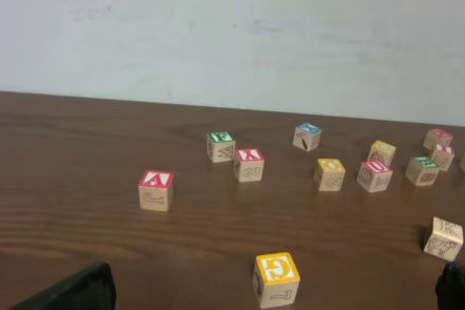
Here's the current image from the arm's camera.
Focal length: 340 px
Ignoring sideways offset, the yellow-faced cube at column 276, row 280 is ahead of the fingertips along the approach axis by 12.9 centimetres.
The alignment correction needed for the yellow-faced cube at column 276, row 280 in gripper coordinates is 0.3 centimetres right and 12.9 centimetres down.
